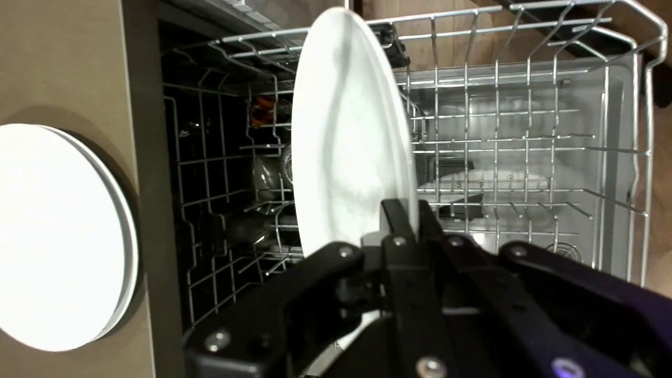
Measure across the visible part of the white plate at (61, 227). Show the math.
Physical size ≈ 19.3 cm
Edges: (63, 138), (63, 350)
Size in the image = 350 - 138 = 212 px
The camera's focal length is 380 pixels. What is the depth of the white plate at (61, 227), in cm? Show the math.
Depth = focal length · physical size / size in the image = 380 · 19.3 / 212 = 34.6 cm
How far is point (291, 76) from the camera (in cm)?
62.1
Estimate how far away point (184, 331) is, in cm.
52.5
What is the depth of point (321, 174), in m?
0.262
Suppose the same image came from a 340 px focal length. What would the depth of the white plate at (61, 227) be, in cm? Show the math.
Depth = focal length · physical size / size in the image = 340 · 19.3 / 212 = 31.0 cm
